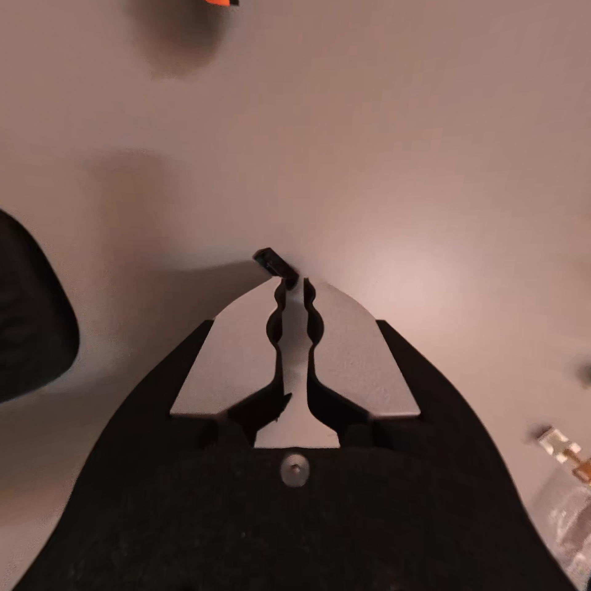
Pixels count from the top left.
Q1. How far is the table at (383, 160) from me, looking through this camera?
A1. About 147 mm

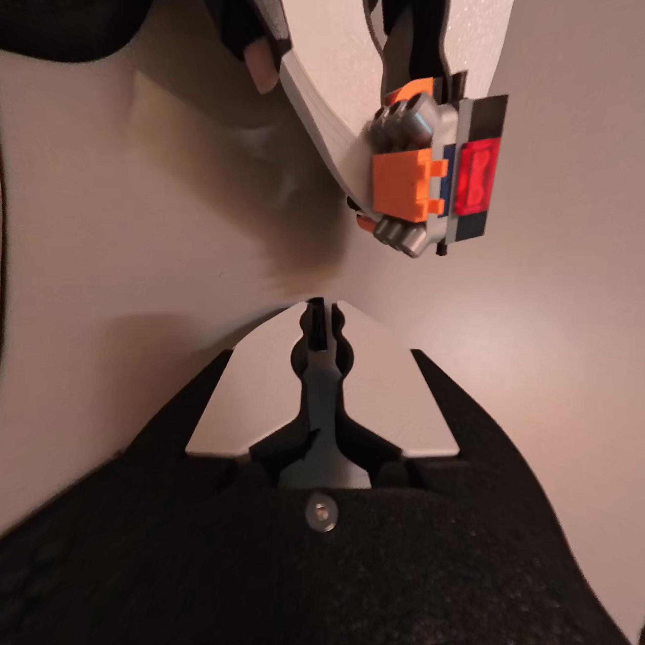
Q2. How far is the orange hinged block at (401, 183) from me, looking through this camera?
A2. About 72 mm

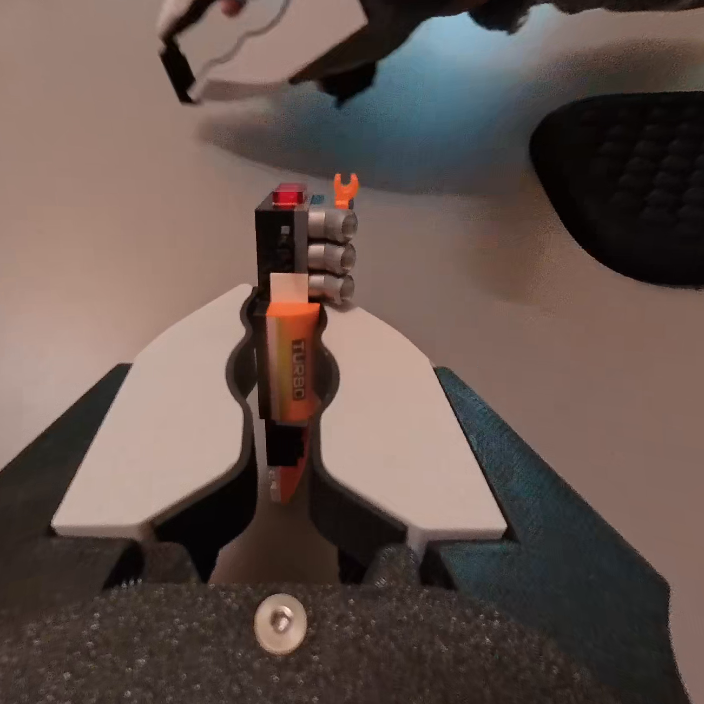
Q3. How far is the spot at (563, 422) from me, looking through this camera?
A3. About 207 mm

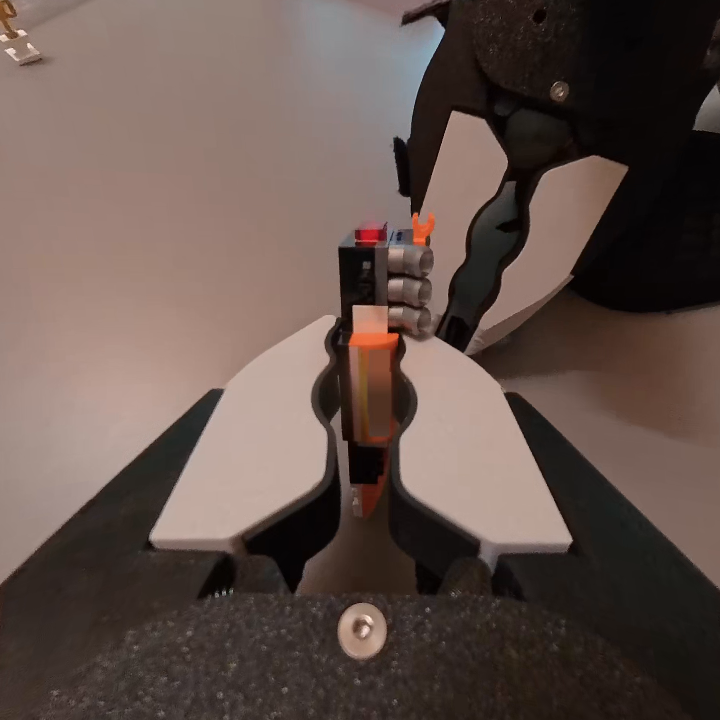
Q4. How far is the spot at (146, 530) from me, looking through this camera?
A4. About 65 mm

